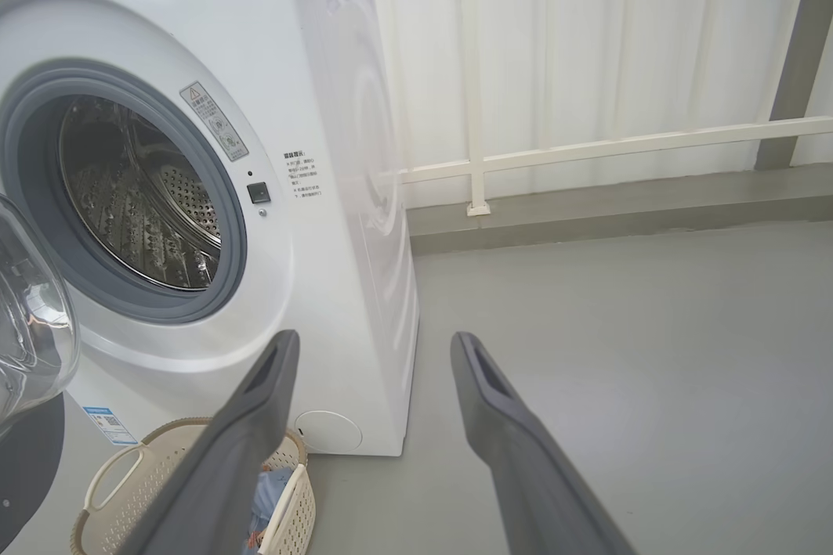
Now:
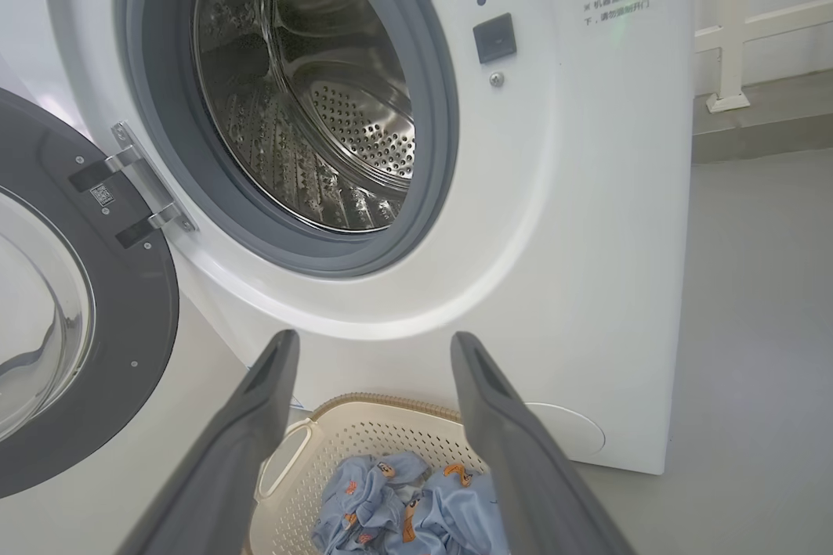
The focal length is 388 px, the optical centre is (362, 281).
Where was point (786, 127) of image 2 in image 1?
[508, 229]
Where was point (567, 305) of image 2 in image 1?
[316, 342]
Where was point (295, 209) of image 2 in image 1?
[139, 267]
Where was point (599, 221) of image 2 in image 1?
[321, 292]
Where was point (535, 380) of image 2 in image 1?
[308, 395]
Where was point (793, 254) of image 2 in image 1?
[500, 313]
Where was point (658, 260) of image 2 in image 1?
[353, 314]
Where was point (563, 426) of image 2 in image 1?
[331, 429]
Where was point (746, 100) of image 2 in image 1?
[488, 209]
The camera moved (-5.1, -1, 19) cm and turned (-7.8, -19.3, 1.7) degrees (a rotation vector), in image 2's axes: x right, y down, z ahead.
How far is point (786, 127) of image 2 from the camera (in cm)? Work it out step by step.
In image 1: (508, 229)
Lens distortion: too large to triangulate
Depth by eye ~ 68.1 cm
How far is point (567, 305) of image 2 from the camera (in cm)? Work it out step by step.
In image 1: (316, 342)
Lens distortion: small
Without the rotation = (316, 342) rotated by (7.8, 19.3, -1.7) degrees = (449, 288)
Disparity in x = 449 - 567 = -118 px
Pixels from centre = 449 - 362 = 87 px
Depth = (focal length * move right - pixels from centre * move ahead) / disparity = (388 * (-5.1) - 87 * 19) / (-118) = (-1978.8 - 1653) / (-118) = -3631.8 / (-118) = 30.8 cm
